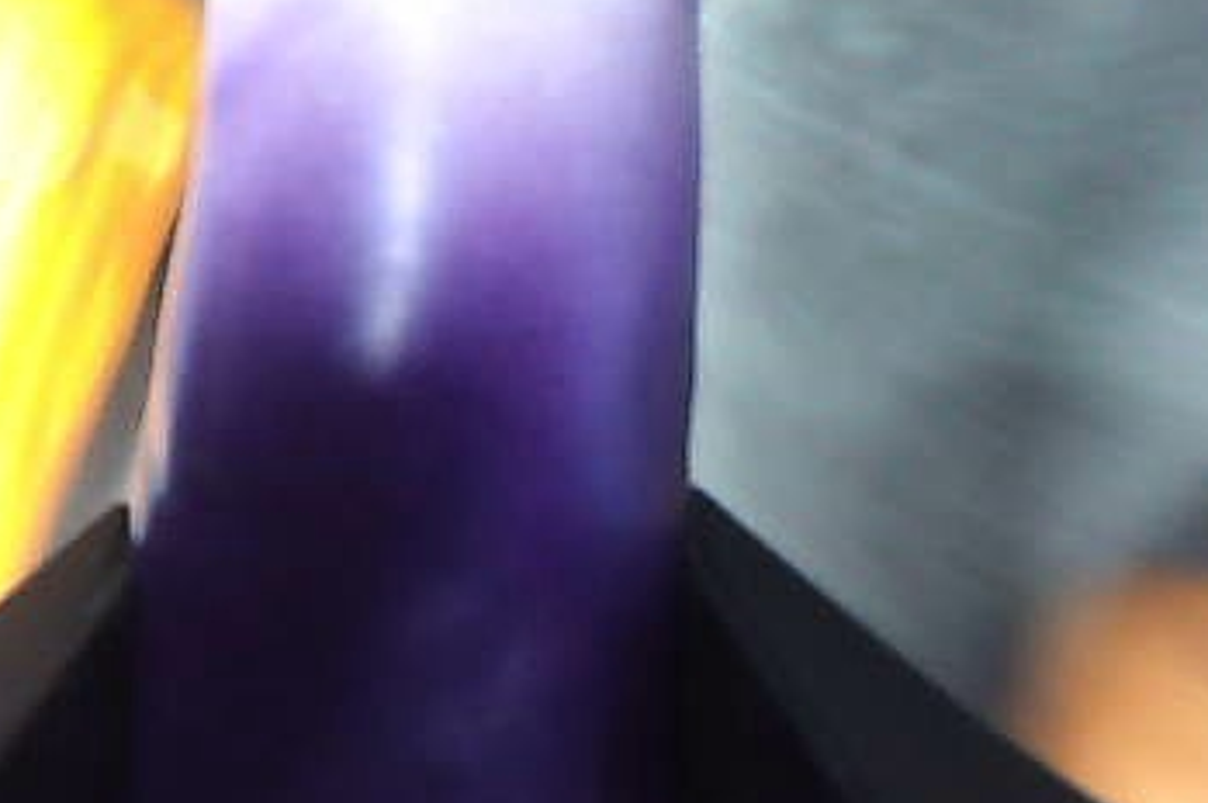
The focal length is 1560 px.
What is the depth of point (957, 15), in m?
0.20
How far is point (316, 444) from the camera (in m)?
0.09
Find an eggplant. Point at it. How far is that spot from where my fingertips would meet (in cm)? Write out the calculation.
Where the fingertips would meet: at (410, 550), depth ≈ 12.3 cm
Eggplant: at (424, 392), depth ≈ 8.6 cm
Forward = object depth − fingertip depth = 8.6 − 12.3 = -3.7 cm
Right of the fingertips ≈ 0.0 cm
Down from the fingertips ≈ -1.8 cm
Distance = √(forward² + right² + down²) = √((-3.7)² + 0.0² + (-1.8)²) = 4.1 cm
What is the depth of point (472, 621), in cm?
8.5
